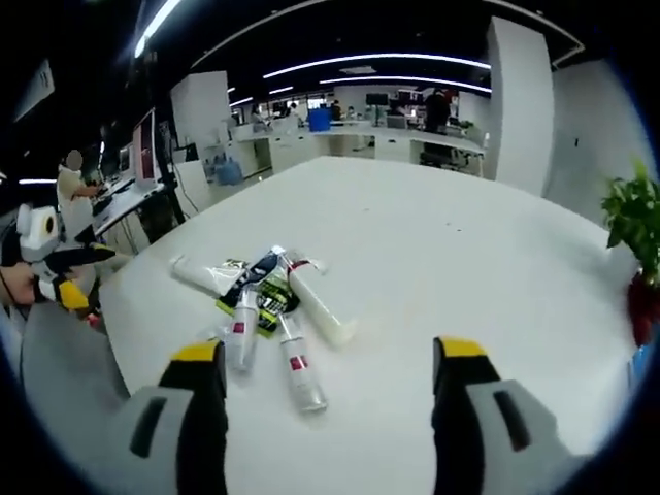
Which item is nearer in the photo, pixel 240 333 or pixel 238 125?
pixel 240 333

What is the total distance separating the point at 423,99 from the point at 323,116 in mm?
2736

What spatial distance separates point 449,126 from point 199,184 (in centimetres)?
366.3

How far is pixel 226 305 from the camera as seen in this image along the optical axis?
287mm

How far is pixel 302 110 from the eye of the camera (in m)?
4.780

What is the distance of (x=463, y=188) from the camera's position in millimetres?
637

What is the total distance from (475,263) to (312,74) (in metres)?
6.162

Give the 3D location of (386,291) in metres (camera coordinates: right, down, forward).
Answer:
(0.083, 0.064, 0.296)

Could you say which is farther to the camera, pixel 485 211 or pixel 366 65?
pixel 366 65

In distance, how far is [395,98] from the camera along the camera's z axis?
159.54 inches

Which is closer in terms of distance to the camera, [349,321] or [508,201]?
[349,321]

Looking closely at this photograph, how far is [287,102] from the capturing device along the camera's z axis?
183.65 inches

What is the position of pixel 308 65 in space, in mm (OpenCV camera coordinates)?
(-456, -4358, 3839)

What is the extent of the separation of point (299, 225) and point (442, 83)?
5.950 m

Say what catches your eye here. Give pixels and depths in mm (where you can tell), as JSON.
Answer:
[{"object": "potted plant", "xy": [634, 217]}, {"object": "thick white tube", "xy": [320, 299], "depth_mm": 250}]

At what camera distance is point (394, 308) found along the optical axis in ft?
0.880

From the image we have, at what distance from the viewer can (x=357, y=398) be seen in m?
0.176

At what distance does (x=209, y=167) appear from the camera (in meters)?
3.470
